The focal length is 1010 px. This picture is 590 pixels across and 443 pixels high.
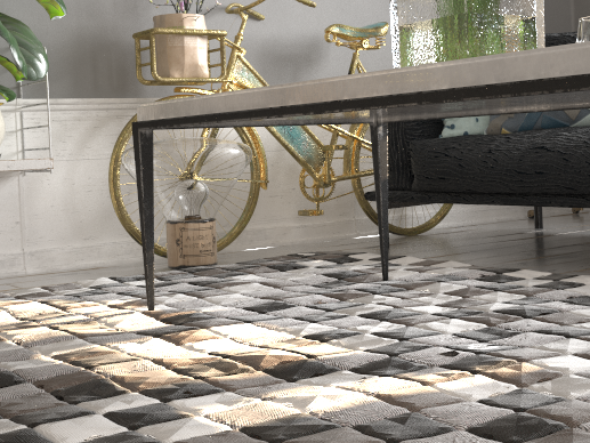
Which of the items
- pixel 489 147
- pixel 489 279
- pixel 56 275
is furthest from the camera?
pixel 56 275

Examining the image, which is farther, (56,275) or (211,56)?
(211,56)

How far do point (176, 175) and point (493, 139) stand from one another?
104 cm

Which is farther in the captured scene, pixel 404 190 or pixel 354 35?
pixel 354 35

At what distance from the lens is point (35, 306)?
260cm

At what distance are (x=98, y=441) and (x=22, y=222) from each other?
2301 mm

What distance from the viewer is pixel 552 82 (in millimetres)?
1271

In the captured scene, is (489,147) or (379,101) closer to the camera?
(379,101)

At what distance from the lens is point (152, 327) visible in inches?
87.9

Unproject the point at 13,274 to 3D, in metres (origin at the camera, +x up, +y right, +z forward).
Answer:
(-0.18, -0.95, 3.50)

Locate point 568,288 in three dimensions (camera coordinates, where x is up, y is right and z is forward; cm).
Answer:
(-16, 67, 245)

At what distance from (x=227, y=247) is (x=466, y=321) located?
6.48ft

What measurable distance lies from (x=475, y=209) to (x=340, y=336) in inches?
110

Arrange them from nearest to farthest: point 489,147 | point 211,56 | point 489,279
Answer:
point 489,279
point 489,147
point 211,56

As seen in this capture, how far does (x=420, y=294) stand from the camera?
248 cm

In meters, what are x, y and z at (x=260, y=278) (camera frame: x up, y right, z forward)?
(-0.16, -0.10, 2.95)

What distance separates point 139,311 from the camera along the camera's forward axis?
241cm

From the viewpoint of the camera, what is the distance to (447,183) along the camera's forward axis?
3.32 meters

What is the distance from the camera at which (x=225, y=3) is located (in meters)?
3.92

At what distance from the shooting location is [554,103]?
6.55 feet

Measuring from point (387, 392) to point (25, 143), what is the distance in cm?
235

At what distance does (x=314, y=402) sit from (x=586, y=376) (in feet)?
1.40

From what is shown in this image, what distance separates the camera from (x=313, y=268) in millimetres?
3100
